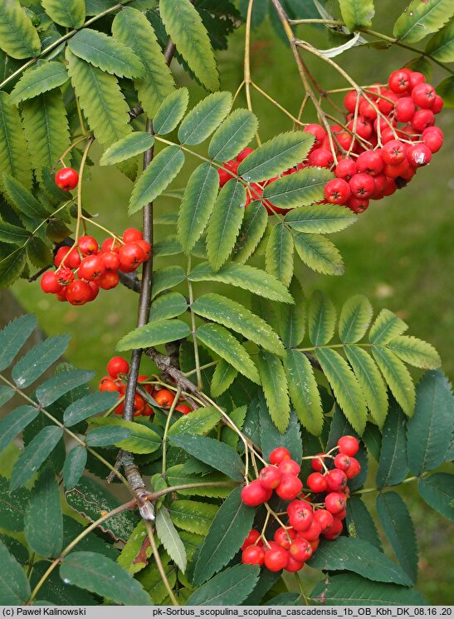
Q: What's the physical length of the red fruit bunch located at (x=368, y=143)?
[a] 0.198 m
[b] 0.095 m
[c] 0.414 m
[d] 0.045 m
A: [b] 0.095 m
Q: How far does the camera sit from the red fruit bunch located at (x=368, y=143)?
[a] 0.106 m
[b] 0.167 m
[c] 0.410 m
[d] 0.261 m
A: [c] 0.410 m
